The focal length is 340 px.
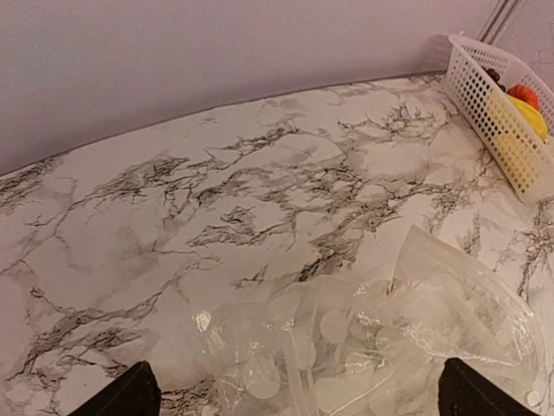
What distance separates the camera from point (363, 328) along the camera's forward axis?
0.283 m

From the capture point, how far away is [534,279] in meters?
0.355

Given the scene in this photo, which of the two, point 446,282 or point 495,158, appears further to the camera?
point 495,158

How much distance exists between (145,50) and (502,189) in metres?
0.518

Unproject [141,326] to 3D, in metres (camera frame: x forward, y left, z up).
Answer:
(0.248, 0.110, -0.094)

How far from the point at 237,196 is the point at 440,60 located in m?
0.554

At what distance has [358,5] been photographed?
1.300 ft

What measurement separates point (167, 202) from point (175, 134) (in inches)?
3.70

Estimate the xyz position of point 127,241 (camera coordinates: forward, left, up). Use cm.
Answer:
(28.5, 13.5, -3.0)

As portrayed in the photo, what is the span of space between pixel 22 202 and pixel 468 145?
610 mm

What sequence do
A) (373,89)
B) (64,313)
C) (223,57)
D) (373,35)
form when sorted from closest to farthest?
(64,313), (223,57), (373,35), (373,89)

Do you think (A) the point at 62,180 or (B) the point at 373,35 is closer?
(A) the point at 62,180

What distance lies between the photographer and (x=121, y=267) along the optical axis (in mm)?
270

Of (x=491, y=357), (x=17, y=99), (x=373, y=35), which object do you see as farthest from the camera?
(x=373, y=35)

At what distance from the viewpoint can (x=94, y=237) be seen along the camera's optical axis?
0.916 ft

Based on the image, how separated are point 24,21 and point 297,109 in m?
0.336

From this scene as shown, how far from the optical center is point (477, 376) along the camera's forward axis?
73mm

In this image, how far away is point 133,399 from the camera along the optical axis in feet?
0.261

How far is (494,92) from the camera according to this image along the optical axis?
427mm

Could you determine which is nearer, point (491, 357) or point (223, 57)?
point (491, 357)

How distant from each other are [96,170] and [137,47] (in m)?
0.132

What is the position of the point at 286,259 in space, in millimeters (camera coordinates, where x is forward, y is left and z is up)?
(308, -8, -47)

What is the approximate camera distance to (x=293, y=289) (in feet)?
0.961
